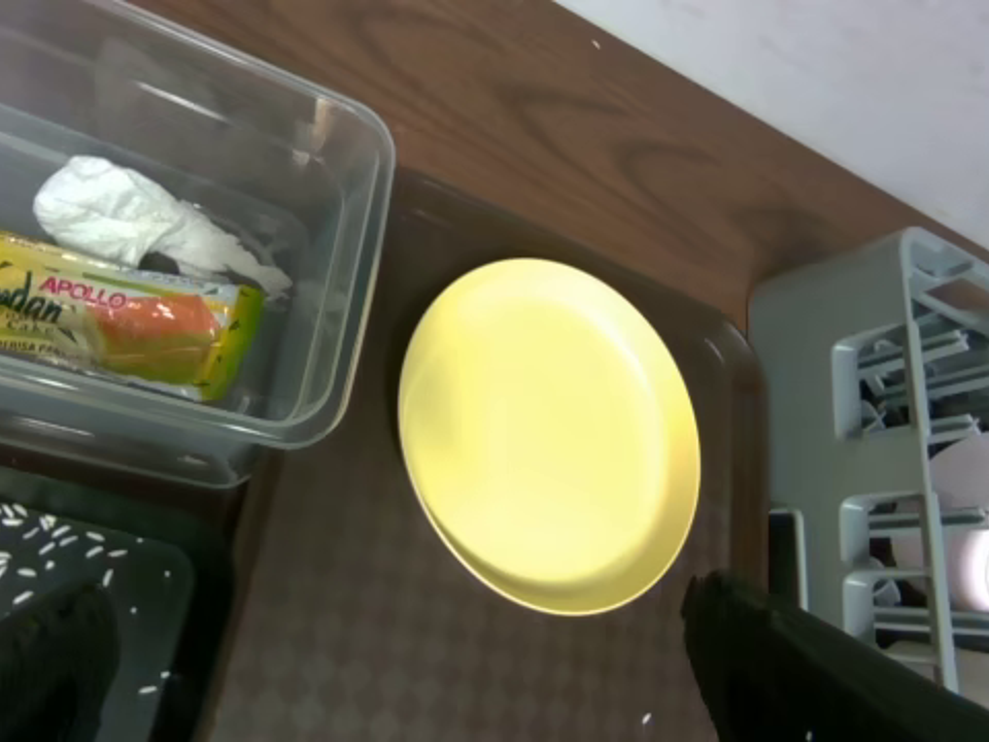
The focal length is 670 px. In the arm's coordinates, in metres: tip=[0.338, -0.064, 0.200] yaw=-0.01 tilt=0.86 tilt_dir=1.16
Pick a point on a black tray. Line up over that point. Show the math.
Black tray: pixel (169, 604)
Spot straight below the gripper: (190, 595)
Gap right in the picture ≈ -0.008 m
Gap up in the picture ≈ -0.004 m
Picture right, in the arm's axes = (cos(yaw), sin(yaw)) = (cos(-0.01), sin(-0.01)) = (1.000, -0.010)
Picture up, in the arm's axes = (-sin(yaw), cos(yaw)) = (0.010, 1.000)
Move = gap right × picture right + gap up × picture up = -0.008 × (1.000, -0.010) + (-0.004) × (0.010, 1.000) = (-0.008, -0.004) m
Goal = tip + move = (0.338, -0.064) + (-0.008, -0.004) = (0.330, -0.068) m
Length of the move = √((-0.008)² + (-0.004)²) = 0.009 m
Lined up to begin with (within 0.02 m)? 0.009 < 0.02, so yes
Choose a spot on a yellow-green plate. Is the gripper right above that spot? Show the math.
Yellow-green plate: pixel (551, 435)
Spot straight below the gripper: (190, 595)
Gap right in the picture ≈ 0.180 m
Gap up in the picture ≈ 0.084 m
Picture right, in the arm's axes = (cos(yaw), sin(yaw)) = (cos(-0.01), sin(-0.01)) = (1.000, -0.010)
Picture up, in the arm's axes = (-sin(yaw), cos(yaw)) = (0.010, 1.000)
Move = gap right × picture right + gap up × picture up = 0.180 × (1.000, -0.010) + 0.084 × (0.010, 1.000) = (0.181, 0.082) m
Goal = tip + move = (0.338, -0.064) + (0.181, 0.082) = (0.519, 0.018) m
Length of the move = √(0.181² + 0.082²) = 0.199 m
Lined up (within 0.02 m)? 0.199 ≥ 0.02, so no
